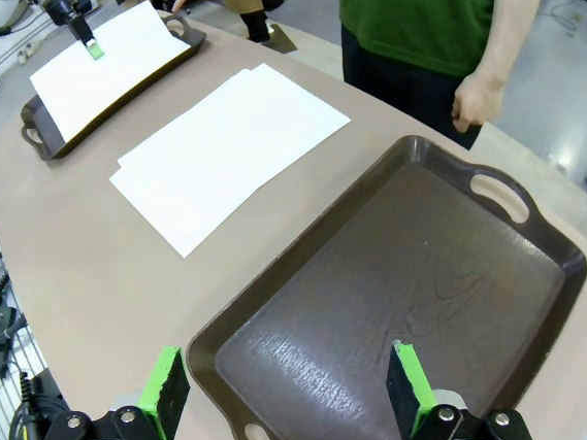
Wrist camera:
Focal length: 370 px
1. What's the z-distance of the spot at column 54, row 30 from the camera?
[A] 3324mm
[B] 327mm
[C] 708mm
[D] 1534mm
A
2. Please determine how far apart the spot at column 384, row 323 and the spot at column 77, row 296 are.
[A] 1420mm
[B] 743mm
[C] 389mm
C
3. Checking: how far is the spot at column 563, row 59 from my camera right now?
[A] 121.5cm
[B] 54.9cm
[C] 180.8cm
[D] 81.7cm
C
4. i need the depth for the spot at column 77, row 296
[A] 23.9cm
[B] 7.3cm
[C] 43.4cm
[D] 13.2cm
C
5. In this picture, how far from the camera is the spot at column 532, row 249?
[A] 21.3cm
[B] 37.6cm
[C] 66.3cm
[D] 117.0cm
B
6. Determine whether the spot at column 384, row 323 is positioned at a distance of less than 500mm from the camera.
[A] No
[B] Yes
B
